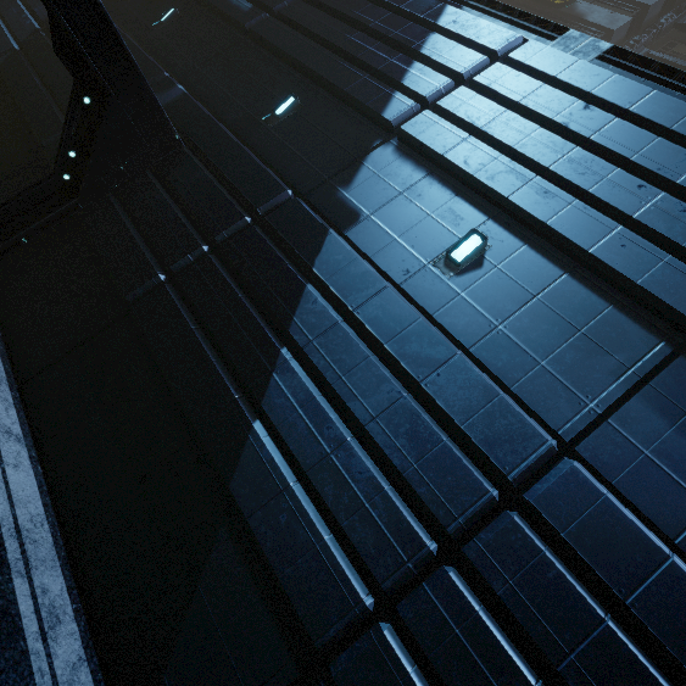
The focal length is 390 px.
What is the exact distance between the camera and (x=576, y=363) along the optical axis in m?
5.29

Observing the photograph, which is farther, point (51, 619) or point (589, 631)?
point (51, 619)

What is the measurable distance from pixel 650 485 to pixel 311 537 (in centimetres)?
395

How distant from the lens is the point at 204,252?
7.03 m

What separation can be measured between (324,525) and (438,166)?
20.7 ft

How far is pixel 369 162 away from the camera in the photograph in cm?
757

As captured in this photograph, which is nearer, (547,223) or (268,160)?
(547,223)

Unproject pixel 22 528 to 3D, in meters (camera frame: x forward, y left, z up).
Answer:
(4.83, 4.07, -2.35)

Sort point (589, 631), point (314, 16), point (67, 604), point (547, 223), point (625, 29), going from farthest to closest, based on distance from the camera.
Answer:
point (625, 29) > point (314, 16) > point (547, 223) > point (67, 604) > point (589, 631)

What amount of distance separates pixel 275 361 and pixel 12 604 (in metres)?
3.98

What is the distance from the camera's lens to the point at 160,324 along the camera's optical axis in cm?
636

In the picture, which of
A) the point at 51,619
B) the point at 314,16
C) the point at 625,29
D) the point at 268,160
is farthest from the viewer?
the point at 625,29

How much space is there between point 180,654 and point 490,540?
381 cm

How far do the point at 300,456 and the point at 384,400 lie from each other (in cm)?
133

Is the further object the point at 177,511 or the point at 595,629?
the point at 177,511

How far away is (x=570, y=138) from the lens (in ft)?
22.6

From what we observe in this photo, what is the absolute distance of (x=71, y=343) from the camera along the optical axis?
675 cm

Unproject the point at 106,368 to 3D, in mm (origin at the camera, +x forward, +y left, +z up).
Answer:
(6398, 3955, -426)

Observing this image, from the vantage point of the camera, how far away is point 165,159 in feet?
27.0

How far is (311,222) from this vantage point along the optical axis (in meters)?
6.84

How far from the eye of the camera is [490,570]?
4.24m

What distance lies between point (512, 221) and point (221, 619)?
23.0 feet

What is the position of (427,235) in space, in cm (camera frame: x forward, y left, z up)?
(660, -140, 180)
